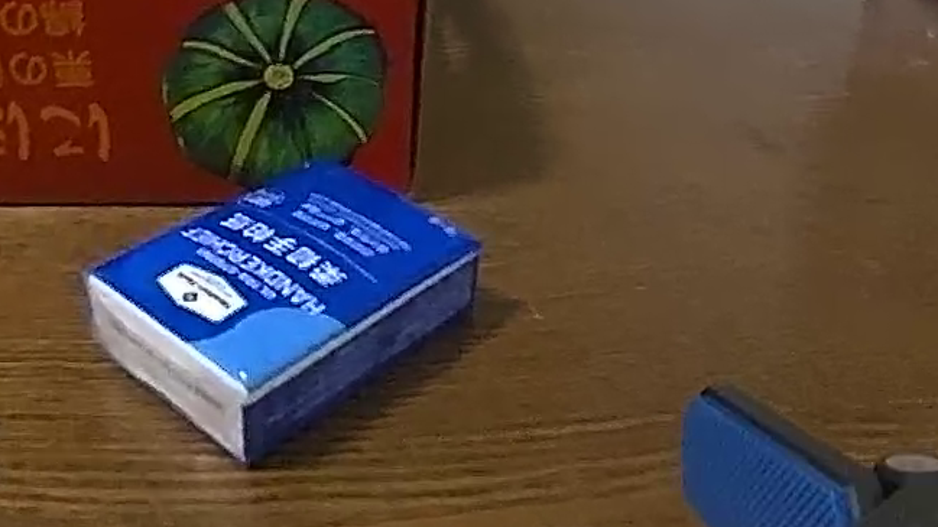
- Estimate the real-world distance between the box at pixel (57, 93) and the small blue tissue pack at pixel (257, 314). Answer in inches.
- About 4.0 inches, straight-line.
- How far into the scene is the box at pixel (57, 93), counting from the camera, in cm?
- Depth: 28.2 centimetres.
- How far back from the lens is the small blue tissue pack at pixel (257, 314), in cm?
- It's 21.5 centimetres away.
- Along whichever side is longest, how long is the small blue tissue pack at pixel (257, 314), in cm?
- 7.3 centimetres.
